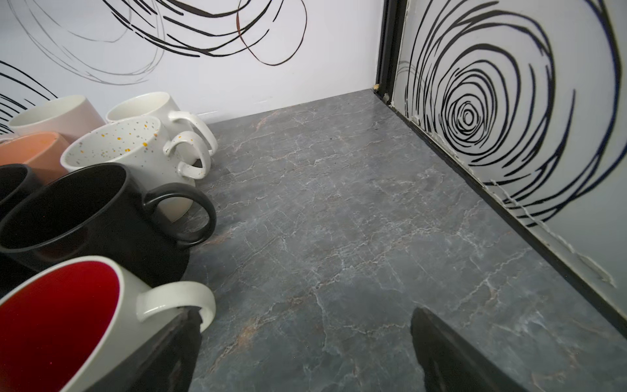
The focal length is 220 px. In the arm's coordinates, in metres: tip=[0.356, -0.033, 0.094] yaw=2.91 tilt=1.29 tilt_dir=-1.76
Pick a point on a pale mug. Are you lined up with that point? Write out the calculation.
Pale mug: at (136, 134)
Where the gripper would land if lowered straight down: (319, 367)
Gap right in the image ≈ -0.197 m
Gap up in the image ≈ 0.199 m
Image right, in the arm's axes = (cos(yaw), sin(yaw)) = (cos(2.91), sin(2.91)) = (-0.973, 0.230)
Image up, in the arm's axes = (-sin(yaw), cos(yaw)) = (-0.230, -0.973)
Move = gap right × image right + gap up × image up = -0.197 × (-0.973, 0.230) + 0.199 × (-0.230, -0.973) = (0.146, -0.239) m
Goal = tip + move = (0.356, -0.033) + (0.146, -0.239) = (0.502, -0.272) m
Length of the move = √(0.146² + (-0.239)²) = 0.280 m
Lined up (within 0.02 m)? 0.280 ≥ 0.02, so no
